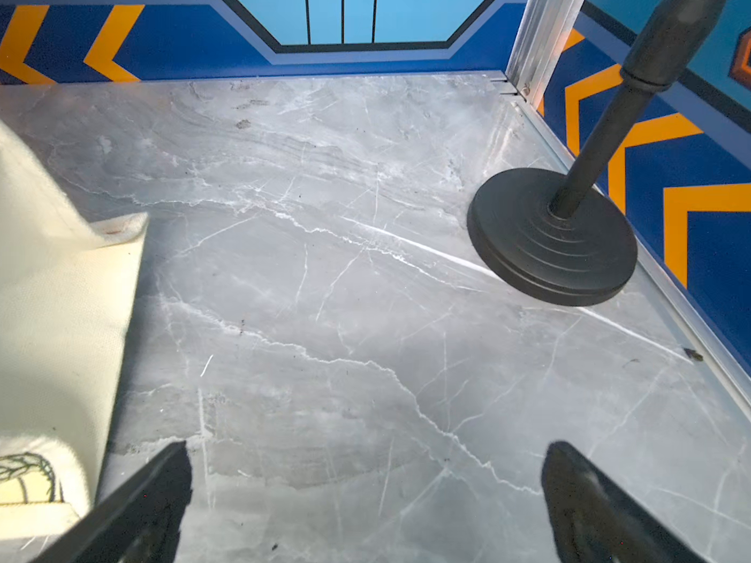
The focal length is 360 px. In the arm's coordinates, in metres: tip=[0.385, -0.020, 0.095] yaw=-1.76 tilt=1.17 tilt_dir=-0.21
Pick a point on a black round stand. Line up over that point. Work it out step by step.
Black round stand: pixel (566, 260)
Where the gripper would land: (360, 514)
Gap right in the picture ≈ 0.129 m
Gap up in the picture ≈ 0.126 m
Picture right, in the arm's axes = (cos(yaw), sin(yaw)) = (cos(-1.76), sin(-1.76)) = (-0.188, -0.982)
Picture up, in the arm's axes = (-sin(yaw), cos(yaw)) = (0.982, -0.188)
Move = gap right × picture right + gap up × picture up = 0.129 × (-0.188, -0.982) + 0.126 × (0.982, -0.188) = (0.099, -0.150) m
Goal = tip + move = (0.385, -0.020) + (0.099, -0.150) = (0.484, -0.170) m
Distance to move = √(0.099² + (-0.150)²) = 0.180 m
Lined up before the move (within 0.02 m)? 0.180 ≥ 0.02, so no
